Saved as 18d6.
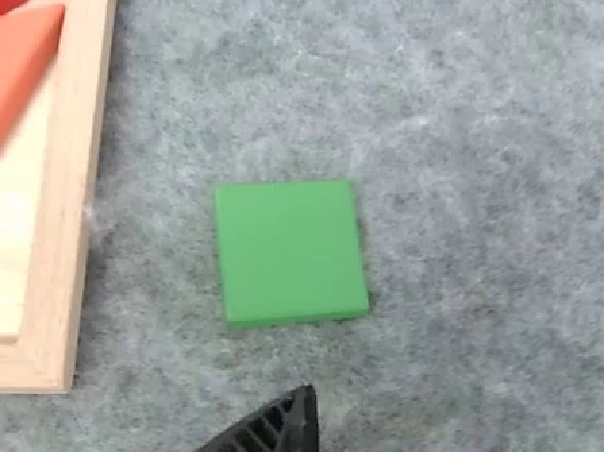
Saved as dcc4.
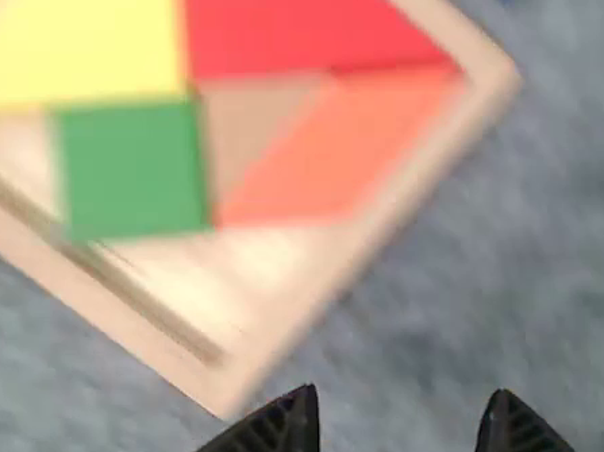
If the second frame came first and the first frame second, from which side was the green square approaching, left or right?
Left
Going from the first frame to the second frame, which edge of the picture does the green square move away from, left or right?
Right
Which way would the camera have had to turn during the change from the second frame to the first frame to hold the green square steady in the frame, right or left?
Right
